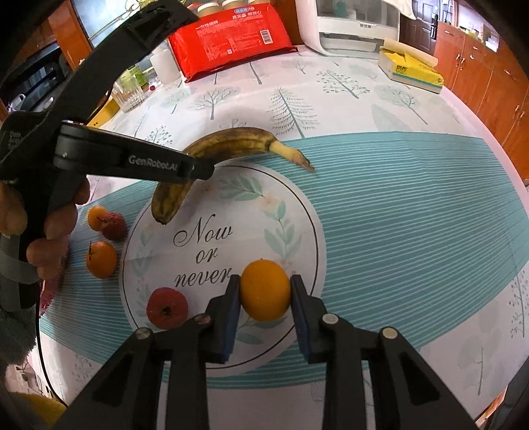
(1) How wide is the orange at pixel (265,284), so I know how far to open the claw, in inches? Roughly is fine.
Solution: Looks like 1 in.
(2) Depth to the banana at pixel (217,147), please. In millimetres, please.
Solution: I'd estimate 174 mm.
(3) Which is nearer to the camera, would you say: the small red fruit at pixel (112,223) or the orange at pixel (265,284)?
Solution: That's the orange.
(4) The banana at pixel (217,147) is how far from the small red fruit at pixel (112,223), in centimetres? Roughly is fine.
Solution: ~14 cm
